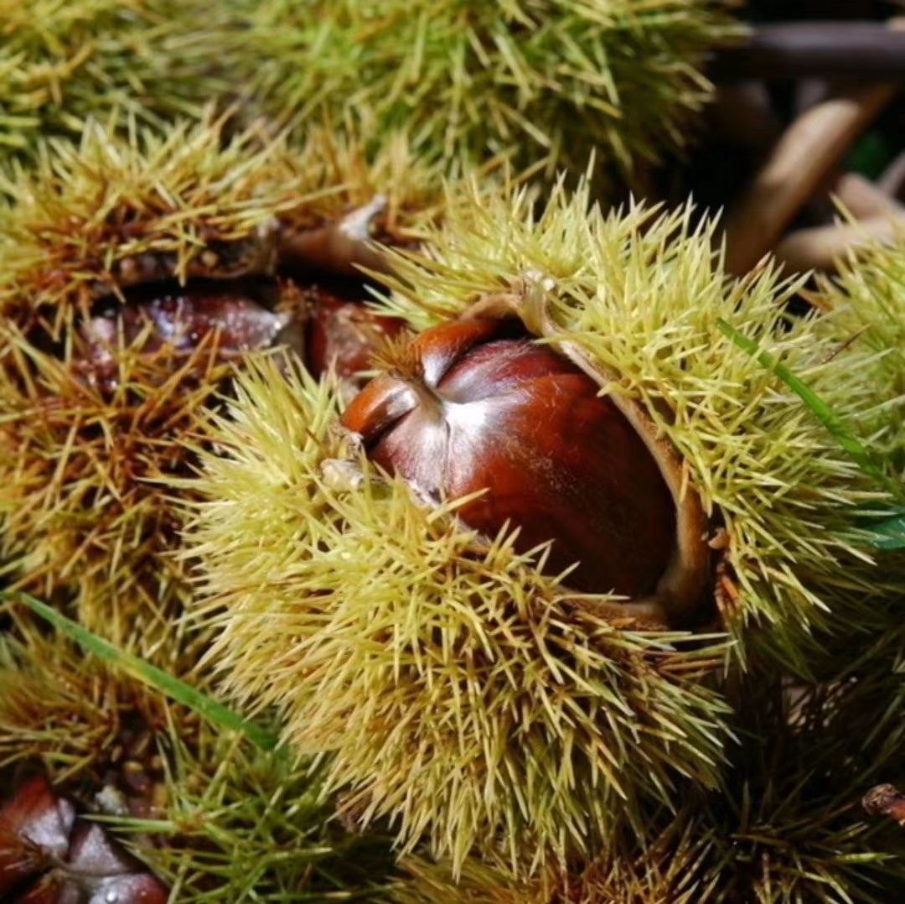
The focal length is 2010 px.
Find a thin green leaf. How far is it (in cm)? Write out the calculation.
Location: (813, 405)
Edges: (721, 318), (900, 492)
Size in the image = sqrt((900 - 721)^2 + (492 - 318)^2) = 250 px
Actual size: about 2.3 cm
Depth = focal length * actual size / size in the image = 2010 * 2.3 / 250 = 18.5 cm
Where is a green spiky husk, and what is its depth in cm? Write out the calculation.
Location: (432, 651)
Edges: (202, 478), (641, 804)
Size in the image = sqrt((641 - 202)^2 + (804 - 478)^2) = 547 px
Actual size: about 5.0 cm
Depth = focal length * actual size / size in the image = 2010 * 5.0 / 547 = 18.4 cm
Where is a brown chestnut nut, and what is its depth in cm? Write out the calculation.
Location: (522, 451)
Edges: (395, 356), (671, 554)
Size in the image = sqrt((671 - 395)^2 + (554 - 356)^2) = 340 px
Actual size: about 3.2 cm
Depth = focal length * actual size / size in the image = 2010 * 3.2 / 340 = 18.9 cm
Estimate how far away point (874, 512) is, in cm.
19.2
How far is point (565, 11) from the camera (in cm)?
25.0
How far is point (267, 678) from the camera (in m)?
0.195
